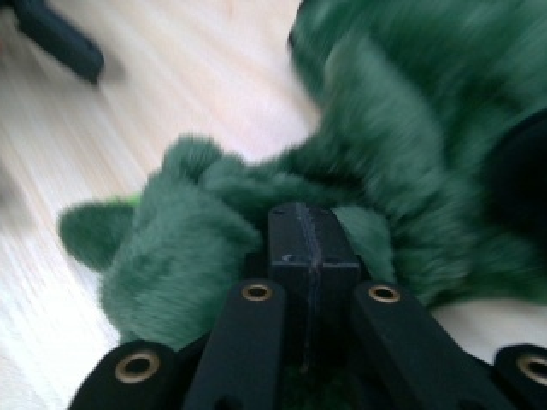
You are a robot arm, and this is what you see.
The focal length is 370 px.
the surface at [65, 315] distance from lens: 13 centimetres
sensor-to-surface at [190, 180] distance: 10 centimetres
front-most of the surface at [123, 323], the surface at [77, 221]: the surface at [123, 323]
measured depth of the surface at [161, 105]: 17 centimetres
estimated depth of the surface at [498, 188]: 10 centimetres
